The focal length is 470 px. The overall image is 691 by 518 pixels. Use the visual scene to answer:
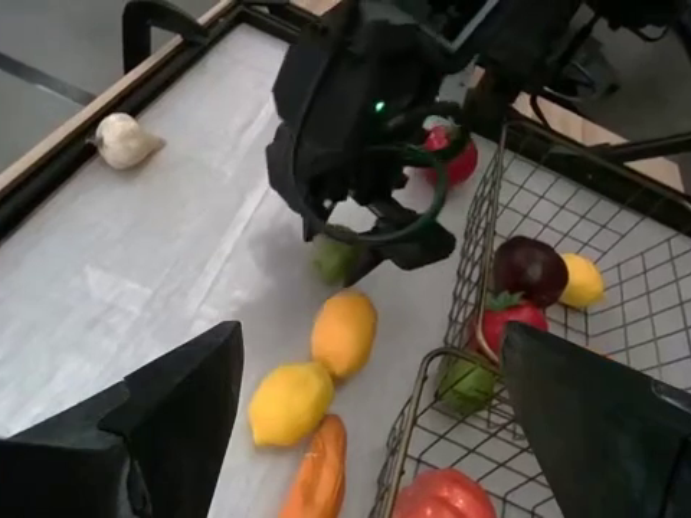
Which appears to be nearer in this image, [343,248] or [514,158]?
[343,248]

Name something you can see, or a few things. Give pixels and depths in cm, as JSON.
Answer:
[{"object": "yellow lemon", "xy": [292, 403], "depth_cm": 32.7}, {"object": "whitish bulb", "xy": [125, 140], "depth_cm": 42.3}, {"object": "carrot", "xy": [317, 468], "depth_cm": 31.9}]

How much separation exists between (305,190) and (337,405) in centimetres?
18.3

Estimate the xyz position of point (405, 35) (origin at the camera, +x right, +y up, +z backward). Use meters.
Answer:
(0.032, 0.122, -0.255)

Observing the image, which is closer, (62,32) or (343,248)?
(343,248)

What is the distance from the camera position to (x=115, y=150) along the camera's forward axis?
42.2 centimetres

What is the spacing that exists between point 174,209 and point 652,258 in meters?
0.61

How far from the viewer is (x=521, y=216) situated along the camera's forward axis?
23.56 inches

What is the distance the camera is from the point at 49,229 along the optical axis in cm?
38.6

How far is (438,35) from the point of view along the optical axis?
272 mm

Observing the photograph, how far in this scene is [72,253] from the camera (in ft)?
1.25

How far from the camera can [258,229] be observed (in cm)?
45.8

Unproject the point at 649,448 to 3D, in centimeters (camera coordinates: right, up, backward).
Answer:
(4.1, -2.6, -6.4)

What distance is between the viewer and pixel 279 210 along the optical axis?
48.0 cm

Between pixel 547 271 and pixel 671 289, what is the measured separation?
271 millimetres

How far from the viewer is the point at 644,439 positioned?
6.5 centimetres

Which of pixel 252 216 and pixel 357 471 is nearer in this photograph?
pixel 357 471

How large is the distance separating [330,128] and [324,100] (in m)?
0.02
